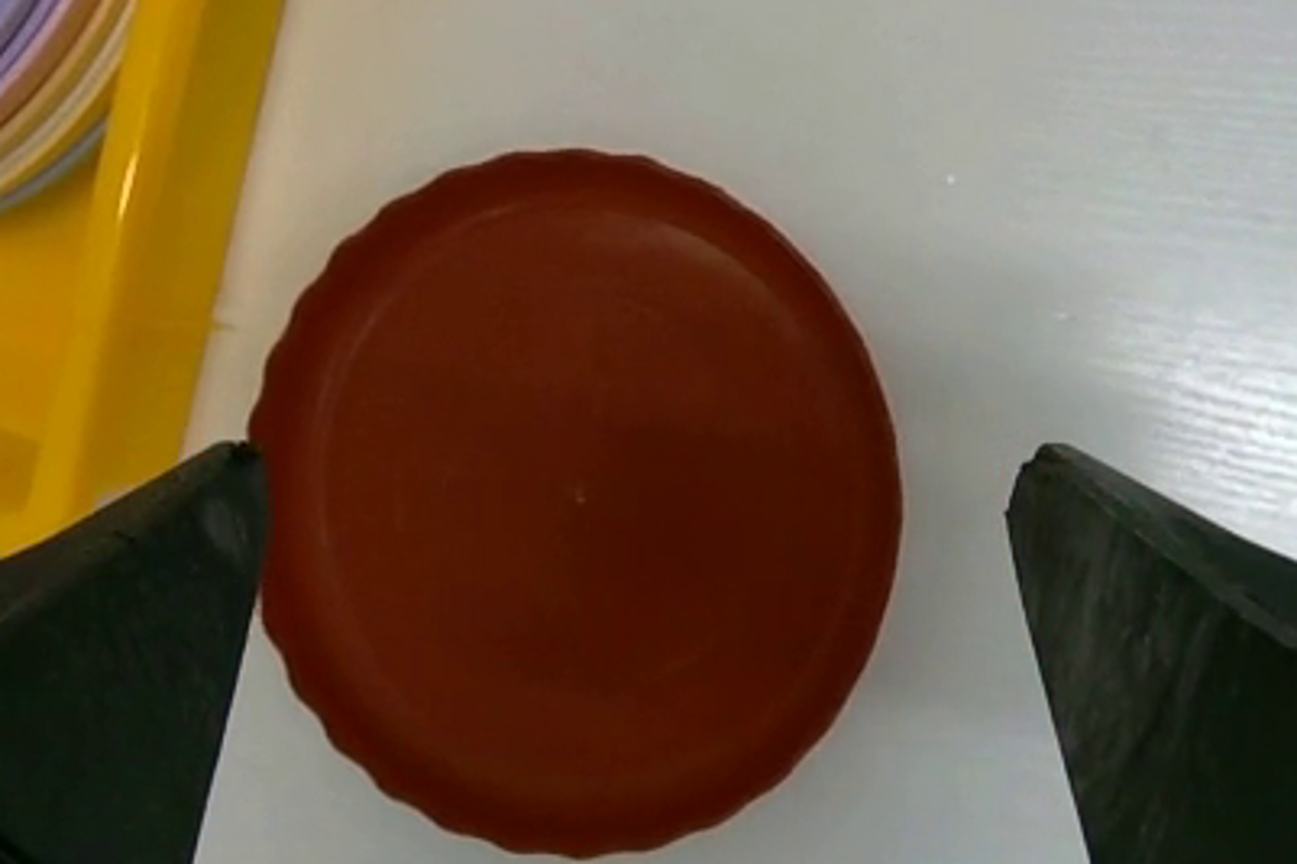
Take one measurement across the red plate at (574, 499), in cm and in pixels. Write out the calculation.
True size ≈ 17.3 cm
Edge pixels: (554, 154), (603, 851)
Size in pixels = √((603 - 554)² + (851 - 154)²) = 699 px
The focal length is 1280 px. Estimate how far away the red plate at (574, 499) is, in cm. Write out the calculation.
Distance = focal length × true size / size in pixels = 1280 × 17.3 / 699 = 31.7 cm
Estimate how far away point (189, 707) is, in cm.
12.2
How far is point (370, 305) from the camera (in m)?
0.346
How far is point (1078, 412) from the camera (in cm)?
29.7
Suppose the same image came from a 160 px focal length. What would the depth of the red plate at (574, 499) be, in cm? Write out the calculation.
Distance = focal length × true size / size in pixels = 160 × 17.3 / 699 = 4.0 cm
